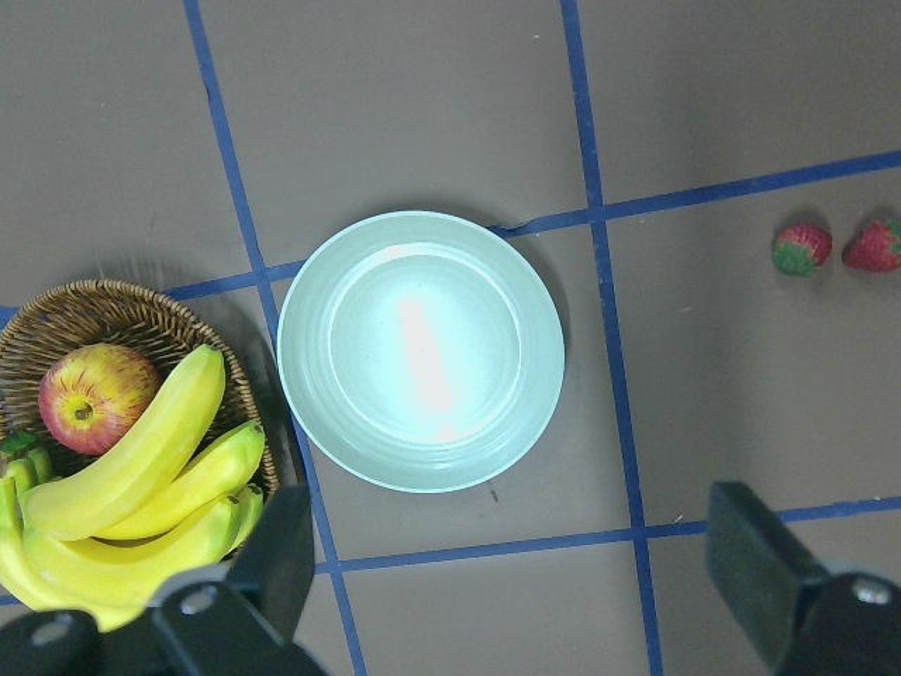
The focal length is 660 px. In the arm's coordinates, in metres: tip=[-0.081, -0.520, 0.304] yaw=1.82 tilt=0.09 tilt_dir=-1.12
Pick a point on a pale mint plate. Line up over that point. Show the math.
Pale mint plate: at (420, 351)
Where the gripper would land: (526, 298)
Offset right in the image ≈ -0.074 m
Offset up in the image ≈ -0.039 m
Image right, in the arm's axes = (cos(yaw), sin(yaw)) = (cos(1.82), sin(1.82)) = (-0.247, 0.969)
Image up, in the arm's axes = (-sin(yaw), cos(yaw)) = (-0.969, -0.247)
Move = offset right × image right + offset up × image up = -0.074 × (-0.247, 0.969) + (-0.039) × (-0.969, -0.247) = (0.056, -0.062) m
New position = tip + move = (-0.081, -0.520) + (0.056, -0.062) = (-0.025, -0.582) m
Distance to move = √(0.056² + (-0.062)²) = 0.084 m
Lined up before moving (within 0.02 m)? 0.084 ≥ 0.02, so no
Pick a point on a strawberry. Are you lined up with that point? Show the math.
Strawberry: at (803, 245)
Where the gripper would land: (526, 298)
Offset right in the image ≈ 0.167 m
Offset up in the image ≈ 0.034 m
Image right, in the arm's axes = (cos(yaw), sin(yaw)) = (cos(1.82), sin(1.82)) = (-0.247, 0.969)
Image up, in the arm's axes = (-sin(yaw), cos(yaw)) = (-0.969, -0.247)
Move = offset right × image right + offset up × image up = 0.167 × (-0.247, 0.969) + 0.034 × (-0.969, -0.247) = (-0.074, 0.153) m
New position = tip + move = (-0.081, -0.520) + (-0.074, 0.153) = (-0.155, -0.367) m
Distance to move = √((-0.074)² + 0.153²) = 0.170 m
Lined up (within 0.02 m)? 0.170 ≥ 0.02, so no
